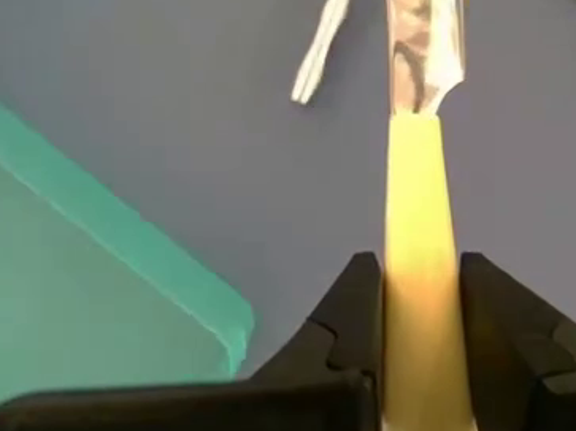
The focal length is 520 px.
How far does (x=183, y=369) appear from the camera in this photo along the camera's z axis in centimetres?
31.6

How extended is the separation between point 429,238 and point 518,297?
20 millimetres

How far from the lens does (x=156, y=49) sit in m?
0.303

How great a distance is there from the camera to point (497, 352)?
0.072 meters

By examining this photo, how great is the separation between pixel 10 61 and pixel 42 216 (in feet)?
0.308

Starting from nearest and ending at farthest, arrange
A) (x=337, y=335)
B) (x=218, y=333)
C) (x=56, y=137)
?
(x=337, y=335), (x=218, y=333), (x=56, y=137)

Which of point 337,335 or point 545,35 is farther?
point 545,35

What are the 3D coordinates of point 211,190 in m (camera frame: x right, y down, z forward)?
(-0.042, -0.014, 0.301)

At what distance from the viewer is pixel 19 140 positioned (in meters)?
0.302

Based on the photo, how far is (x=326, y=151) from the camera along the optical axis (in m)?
0.283

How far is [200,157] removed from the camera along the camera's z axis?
302 mm

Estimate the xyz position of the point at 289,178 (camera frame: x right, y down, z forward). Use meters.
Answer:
(0.002, -0.021, 0.289)

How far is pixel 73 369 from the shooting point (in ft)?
1.095

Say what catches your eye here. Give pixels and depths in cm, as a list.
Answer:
- knife (419, 106): 10.9 cm

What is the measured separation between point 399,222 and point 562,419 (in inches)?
1.88

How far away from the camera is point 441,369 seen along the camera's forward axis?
0.081 metres

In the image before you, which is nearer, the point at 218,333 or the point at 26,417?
the point at 26,417

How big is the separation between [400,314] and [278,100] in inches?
8.55
